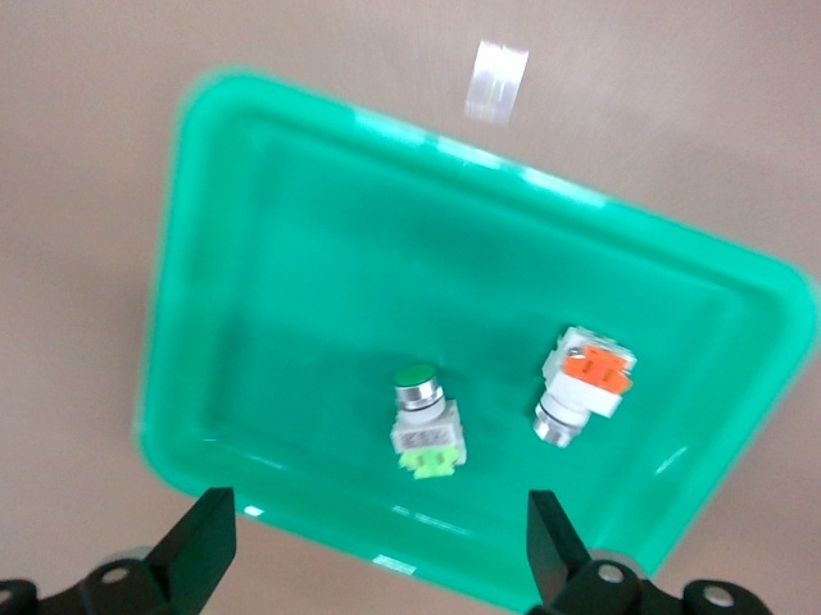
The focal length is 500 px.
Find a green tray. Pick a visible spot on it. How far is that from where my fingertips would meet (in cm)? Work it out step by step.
Where the fingertips would meet: at (383, 500), depth ~ 16.4 cm
Green tray: at (349, 246), depth ~ 28.4 cm
Ahead = object depth - fingertip depth = 28.4 - 16.4 = 12.0 cm
Right of the fingertips ~ -2.7 cm
Down from the fingertips ~ -10.0 cm
Straight-line distance = sqrt(ahead**2 + right**2 + down**2) = sqrt(12.0**2 + (-2.7)**2 + (-10.0)**2) = 15.9 cm
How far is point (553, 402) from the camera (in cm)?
28.0
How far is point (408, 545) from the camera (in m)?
0.34
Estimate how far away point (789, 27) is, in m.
0.22
